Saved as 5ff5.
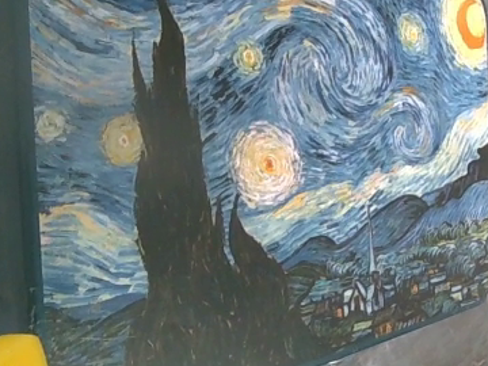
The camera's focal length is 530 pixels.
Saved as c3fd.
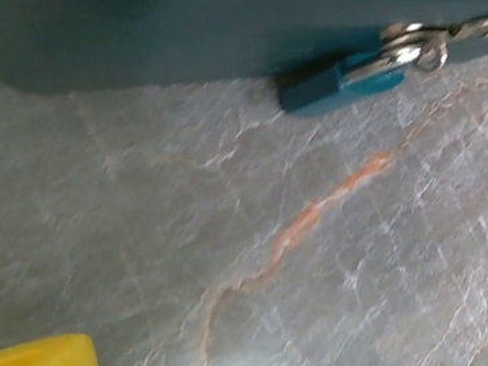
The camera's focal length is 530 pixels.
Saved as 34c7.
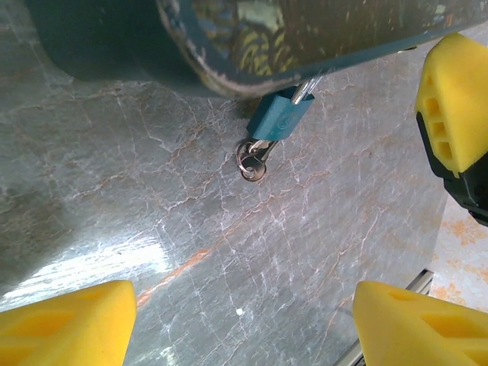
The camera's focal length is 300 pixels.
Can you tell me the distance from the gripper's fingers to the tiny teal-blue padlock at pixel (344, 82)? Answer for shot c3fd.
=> Something like 6.4 centimetres.
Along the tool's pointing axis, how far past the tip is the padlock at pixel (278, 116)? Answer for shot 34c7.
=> Close to 6.2 centimetres.
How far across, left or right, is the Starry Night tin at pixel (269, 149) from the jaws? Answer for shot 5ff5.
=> 1.2 centimetres to the left.
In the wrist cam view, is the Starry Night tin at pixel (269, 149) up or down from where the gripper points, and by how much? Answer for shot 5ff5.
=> That's 1.1 centimetres up, gripper frame.
